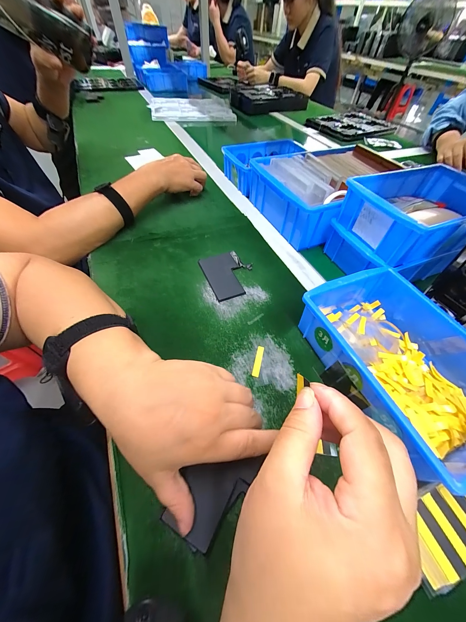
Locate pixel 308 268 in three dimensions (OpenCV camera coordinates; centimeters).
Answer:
(12.7, -7.2, 37.3)

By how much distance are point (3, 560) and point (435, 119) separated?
1311mm

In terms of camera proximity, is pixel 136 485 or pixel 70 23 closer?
pixel 136 485

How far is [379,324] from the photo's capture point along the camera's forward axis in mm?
292

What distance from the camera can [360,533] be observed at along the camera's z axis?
8.5 cm

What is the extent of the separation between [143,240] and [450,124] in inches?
38.83

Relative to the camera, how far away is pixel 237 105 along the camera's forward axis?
1.034 metres

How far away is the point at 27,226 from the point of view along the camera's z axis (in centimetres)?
31.5

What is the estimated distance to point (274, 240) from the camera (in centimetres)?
41.5

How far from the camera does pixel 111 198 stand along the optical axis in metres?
0.370

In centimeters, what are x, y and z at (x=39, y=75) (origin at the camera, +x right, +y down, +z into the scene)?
(-38.8, -47.1, 44.2)

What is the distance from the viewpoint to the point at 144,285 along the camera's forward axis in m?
0.332

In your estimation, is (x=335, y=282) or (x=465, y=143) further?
(x=465, y=143)

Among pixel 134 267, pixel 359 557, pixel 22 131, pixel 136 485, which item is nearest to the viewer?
pixel 359 557

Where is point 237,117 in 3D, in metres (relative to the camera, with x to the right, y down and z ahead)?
(0.019, -0.806, 0.917)

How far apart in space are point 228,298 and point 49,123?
600mm

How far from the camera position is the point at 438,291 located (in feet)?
0.867

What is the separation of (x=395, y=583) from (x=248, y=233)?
0.421 metres

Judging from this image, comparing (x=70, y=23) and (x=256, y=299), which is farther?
(x=70, y=23)

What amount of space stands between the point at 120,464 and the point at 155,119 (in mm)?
1114

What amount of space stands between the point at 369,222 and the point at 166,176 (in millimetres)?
360

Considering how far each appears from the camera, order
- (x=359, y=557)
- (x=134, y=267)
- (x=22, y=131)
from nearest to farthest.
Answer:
1. (x=359, y=557)
2. (x=134, y=267)
3. (x=22, y=131)

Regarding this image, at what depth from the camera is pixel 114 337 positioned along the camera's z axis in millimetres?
194
